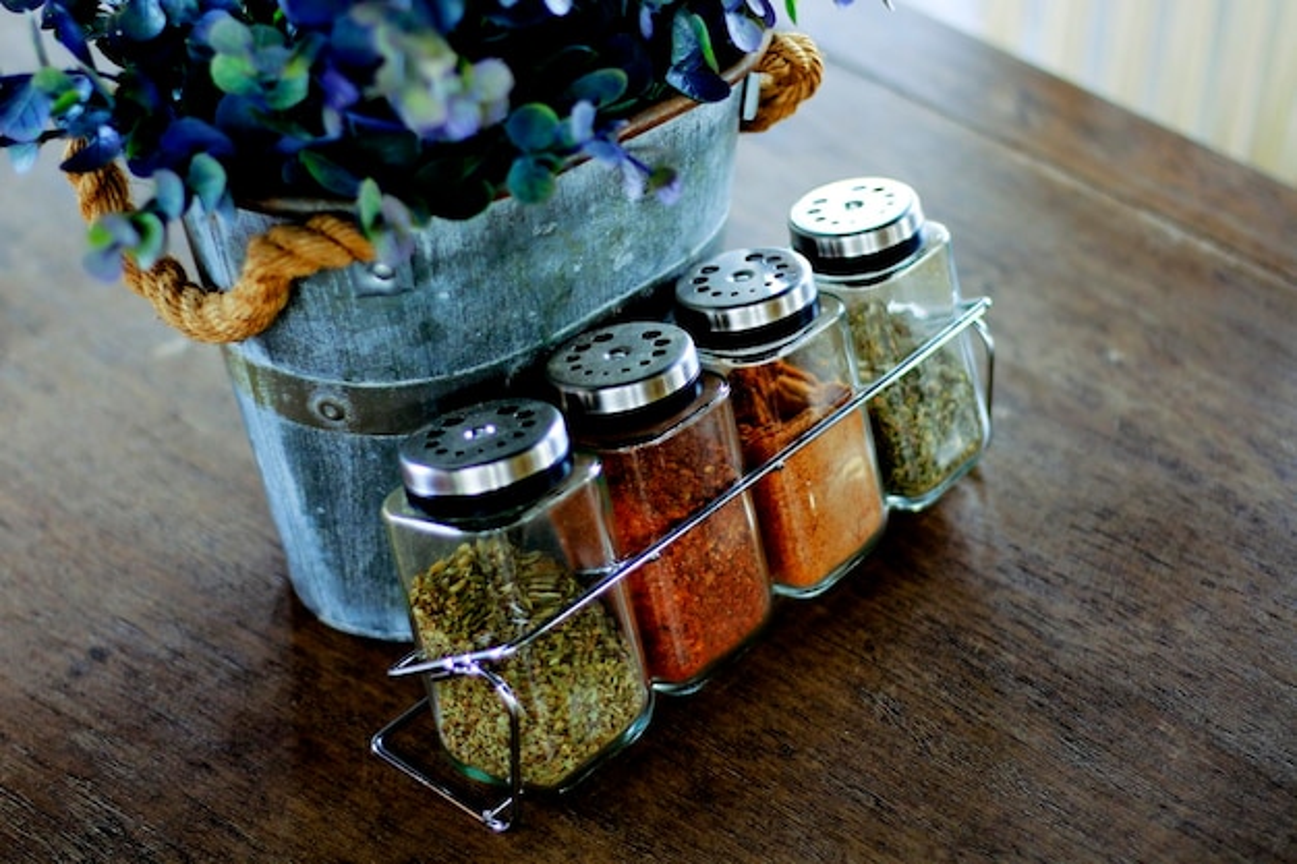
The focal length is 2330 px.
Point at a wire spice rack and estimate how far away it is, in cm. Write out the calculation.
Location: (502, 651)
Opposite edges: (402, 769), (987, 303)
Span in the image = √((987 - 402)² + (769 - 303)²) = 748 px
Real span ≈ 19.6 cm
Distance = focal length · real span / span in the image = 2330 · 19.6 / 748 = 61.1 cm
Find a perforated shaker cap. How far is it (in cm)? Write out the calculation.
Location: (483, 450)
Opposite edges: (402, 471), (566, 429)
Span in the image = √((566 - 402)² + (471 - 429)²) = 169 px
Real span ≈ 4.3 cm
Distance = focal length · real span / span in the image = 2330 · 4.3 / 169 = 59.3 cm
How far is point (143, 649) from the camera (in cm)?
67.3
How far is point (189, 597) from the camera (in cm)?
69.2
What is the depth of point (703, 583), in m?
0.633
